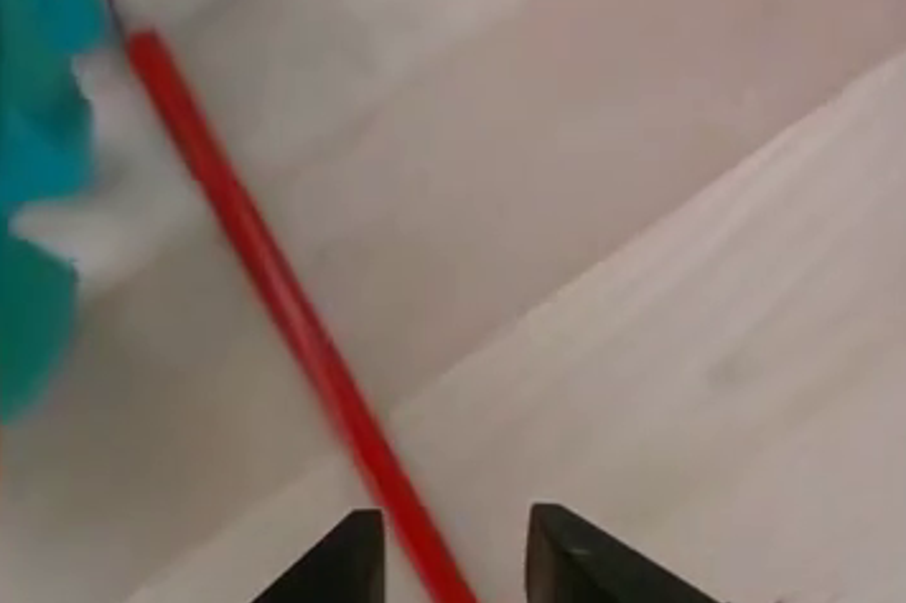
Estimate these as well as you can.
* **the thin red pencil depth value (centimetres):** 15
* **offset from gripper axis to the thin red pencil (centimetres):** 5 to the left; 6 up
